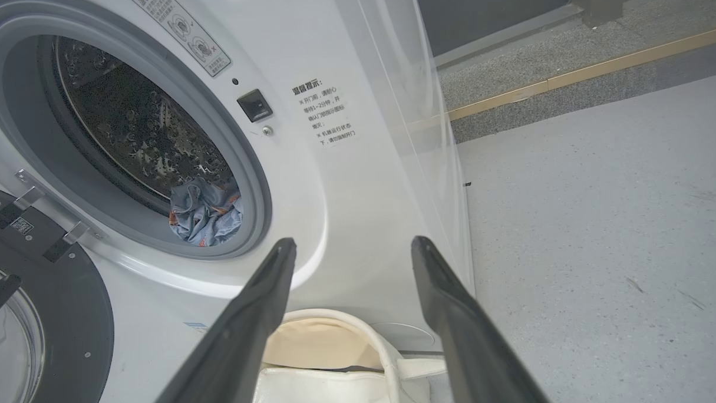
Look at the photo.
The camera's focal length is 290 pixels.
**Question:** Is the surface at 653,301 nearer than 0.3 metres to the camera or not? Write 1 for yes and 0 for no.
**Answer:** 0

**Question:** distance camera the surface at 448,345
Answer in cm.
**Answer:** 7.4 centimetres

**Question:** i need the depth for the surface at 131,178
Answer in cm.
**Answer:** 50.2 centimetres

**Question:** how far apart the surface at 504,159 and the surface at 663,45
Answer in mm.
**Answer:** 456 millimetres

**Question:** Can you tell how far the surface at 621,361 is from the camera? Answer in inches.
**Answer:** 16.1 inches

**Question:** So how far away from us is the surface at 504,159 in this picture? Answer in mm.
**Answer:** 854 millimetres

